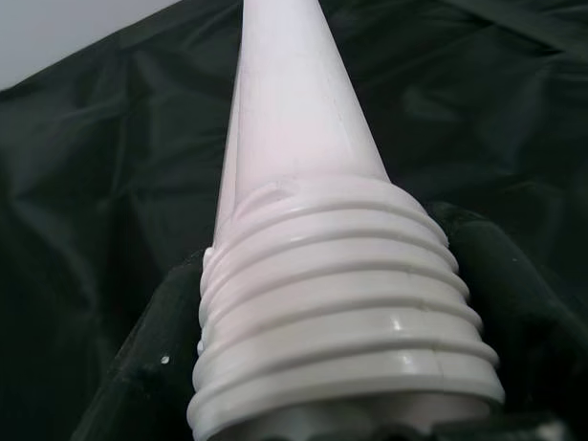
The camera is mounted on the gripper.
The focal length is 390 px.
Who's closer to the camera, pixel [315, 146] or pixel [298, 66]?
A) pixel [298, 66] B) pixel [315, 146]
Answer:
B
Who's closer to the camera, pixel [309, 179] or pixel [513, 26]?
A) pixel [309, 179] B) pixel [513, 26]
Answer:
A
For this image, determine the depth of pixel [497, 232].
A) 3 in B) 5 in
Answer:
A
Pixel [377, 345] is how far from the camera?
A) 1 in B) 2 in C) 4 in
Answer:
B
